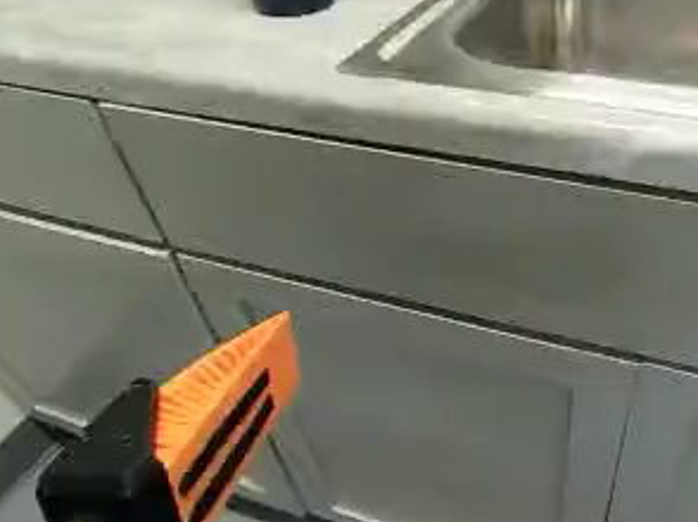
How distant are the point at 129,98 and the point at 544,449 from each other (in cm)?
50.0

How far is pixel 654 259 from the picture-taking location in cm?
34.0

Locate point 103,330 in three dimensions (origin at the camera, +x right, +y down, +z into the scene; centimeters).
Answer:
(-29.7, 8.4, 85.0)

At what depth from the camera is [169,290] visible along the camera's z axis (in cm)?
68.8

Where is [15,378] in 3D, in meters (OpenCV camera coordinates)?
(-0.527, 0.186, 1.149)

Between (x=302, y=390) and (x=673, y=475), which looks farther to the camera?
(x=302, y=390)

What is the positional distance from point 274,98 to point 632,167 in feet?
0.823

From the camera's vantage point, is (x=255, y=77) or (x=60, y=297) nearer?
(x=255, y=77)

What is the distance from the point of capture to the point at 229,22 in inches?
20.23

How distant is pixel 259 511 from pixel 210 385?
105.9 cm

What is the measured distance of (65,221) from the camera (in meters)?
0.707

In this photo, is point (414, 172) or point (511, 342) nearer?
point (414, 172)

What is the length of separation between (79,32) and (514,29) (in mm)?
384

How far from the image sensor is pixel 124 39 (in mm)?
518

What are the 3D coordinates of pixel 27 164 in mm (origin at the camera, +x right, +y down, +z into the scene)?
(-298, -97, 645)

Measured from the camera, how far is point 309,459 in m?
0.842

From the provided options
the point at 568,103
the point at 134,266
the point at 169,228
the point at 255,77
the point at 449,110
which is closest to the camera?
the point at 568,103

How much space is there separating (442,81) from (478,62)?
0.131 ft

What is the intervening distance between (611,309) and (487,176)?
0.138 metres

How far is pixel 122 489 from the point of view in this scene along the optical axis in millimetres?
129

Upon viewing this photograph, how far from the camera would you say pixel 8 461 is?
4.205 ft

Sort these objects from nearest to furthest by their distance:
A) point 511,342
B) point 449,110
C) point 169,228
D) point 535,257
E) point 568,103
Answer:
point 568,103, point 449,110, point 535,257, point 511,342, point 169,228

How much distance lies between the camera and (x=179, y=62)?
0.466 m
